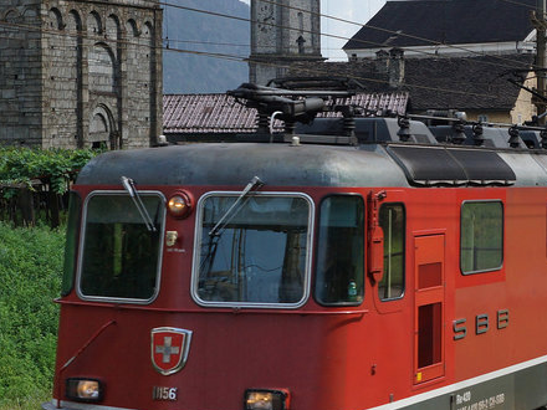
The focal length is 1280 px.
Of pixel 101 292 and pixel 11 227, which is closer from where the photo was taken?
pixel 101 292

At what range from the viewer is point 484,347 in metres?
11.3

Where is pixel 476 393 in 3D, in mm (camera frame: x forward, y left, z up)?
(11174, -1743, -1610)

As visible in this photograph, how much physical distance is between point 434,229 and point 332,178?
1.43 metres

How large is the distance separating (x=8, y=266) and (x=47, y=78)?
24.4 m

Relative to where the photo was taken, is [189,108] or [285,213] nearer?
[285,213]

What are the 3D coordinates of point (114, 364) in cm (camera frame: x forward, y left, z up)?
(978, 120, -120)

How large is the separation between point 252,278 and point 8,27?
40.4 meters

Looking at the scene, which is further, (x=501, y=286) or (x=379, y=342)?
(x=501, y=286)

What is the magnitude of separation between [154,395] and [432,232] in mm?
2593

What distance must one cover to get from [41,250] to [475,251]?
16.6 m

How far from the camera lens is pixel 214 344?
9390 millimetres

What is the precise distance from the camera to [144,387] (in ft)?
31.5

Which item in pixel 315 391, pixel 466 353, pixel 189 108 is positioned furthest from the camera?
pixel 189 108

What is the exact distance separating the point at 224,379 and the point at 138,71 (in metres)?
45.3

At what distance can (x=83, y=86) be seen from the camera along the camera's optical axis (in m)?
50.1

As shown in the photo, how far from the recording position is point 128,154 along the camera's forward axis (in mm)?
10357

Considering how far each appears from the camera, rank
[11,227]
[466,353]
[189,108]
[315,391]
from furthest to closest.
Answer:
[189,108]
[11,227]
[466,353]
[315,391]

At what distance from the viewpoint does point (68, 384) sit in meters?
9.97

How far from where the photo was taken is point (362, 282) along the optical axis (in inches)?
370

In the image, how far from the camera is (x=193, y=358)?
9419mm

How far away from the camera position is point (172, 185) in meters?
9.70

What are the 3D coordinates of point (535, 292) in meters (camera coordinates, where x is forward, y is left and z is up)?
(12.23, -2.47, -0.82)
